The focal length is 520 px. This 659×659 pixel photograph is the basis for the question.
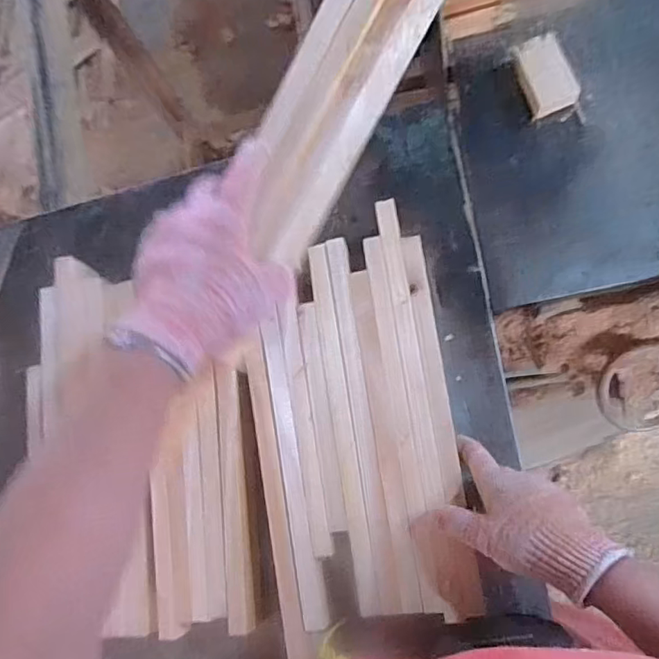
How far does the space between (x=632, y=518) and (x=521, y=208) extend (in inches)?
41.17

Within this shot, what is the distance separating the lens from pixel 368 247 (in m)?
0.54

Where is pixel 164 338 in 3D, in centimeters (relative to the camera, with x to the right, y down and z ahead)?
(-10.7, 1.0, 34.5)

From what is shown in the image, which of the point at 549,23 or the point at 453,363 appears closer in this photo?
the point at 453,363

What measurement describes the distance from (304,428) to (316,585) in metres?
0.15

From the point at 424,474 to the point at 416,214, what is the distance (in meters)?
0.29

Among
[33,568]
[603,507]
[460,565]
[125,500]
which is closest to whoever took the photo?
[33,568]

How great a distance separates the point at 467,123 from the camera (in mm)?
619

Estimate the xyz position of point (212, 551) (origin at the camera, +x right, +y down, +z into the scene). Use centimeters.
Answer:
(-12.0, 22.8, 49.4)

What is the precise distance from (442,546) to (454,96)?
0.48 metres

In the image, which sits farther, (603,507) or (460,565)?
(603,507)

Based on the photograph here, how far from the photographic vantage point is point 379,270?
0.53 m

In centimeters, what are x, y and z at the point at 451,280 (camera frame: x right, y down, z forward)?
(13.0, -4.4, 57.0)

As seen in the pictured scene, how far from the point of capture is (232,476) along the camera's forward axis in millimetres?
509

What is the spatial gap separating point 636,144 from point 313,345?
391 mm

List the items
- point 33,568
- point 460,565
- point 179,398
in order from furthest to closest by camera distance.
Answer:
point 179,398
point 460,565
point 33,568

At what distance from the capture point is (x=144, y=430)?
0.34 metres

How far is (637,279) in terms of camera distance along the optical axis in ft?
1.77

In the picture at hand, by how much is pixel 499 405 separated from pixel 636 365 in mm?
195

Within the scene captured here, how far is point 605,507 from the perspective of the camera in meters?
1.24

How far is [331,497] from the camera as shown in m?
0.48

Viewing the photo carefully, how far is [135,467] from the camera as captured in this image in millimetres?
336

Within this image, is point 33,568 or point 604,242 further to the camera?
point 604,242
